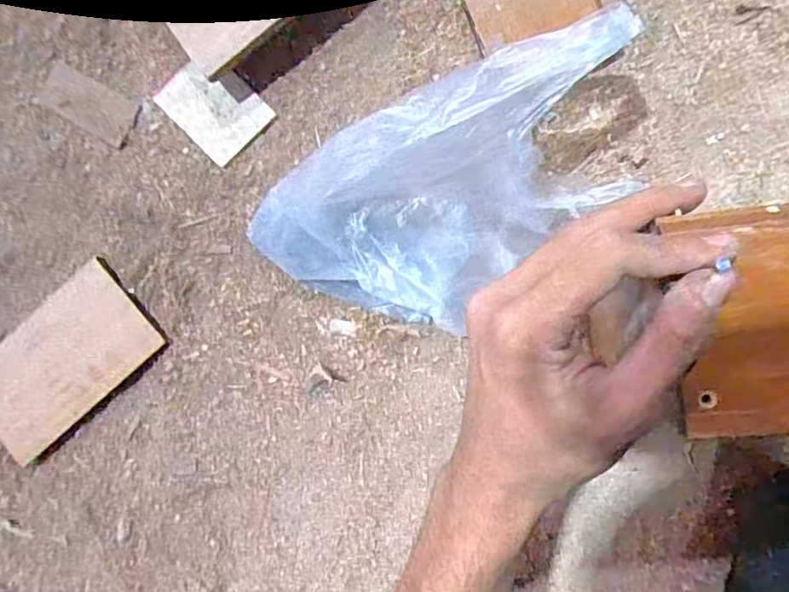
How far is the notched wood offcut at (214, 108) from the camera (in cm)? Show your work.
Opposite edges: (179, 70), (250, 143)
Physical span ≈ 7.4 cm
Span in pixels = √((250 - 179)² + (143 - 70)²) = 102 px
Focal length ≈ 560 px
Depth = focal length · physical span / span in pixels = 560 · 7.4 / 102 = 40.6 cm
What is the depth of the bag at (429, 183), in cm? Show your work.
Opposite edges: (274, 185), (645, 185)
Physical span ≈ 22.6 cm
Span in pixels = 645 - 274 = 371 px
Depth = focal length · physical span / span in pixels = 560 · 22.6 / 371 = 34.1 cm
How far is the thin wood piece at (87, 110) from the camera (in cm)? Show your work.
Opposite edges: (45, 79), (132, 128)
Physical span ≈ 7.6 cm
Span in pixels = √((132 - 45)² + (128 - 79)²) = 100 px
Depth = focal length · physical span / span in pixels = 560 · 7.6 / 100 = 42.6 cm
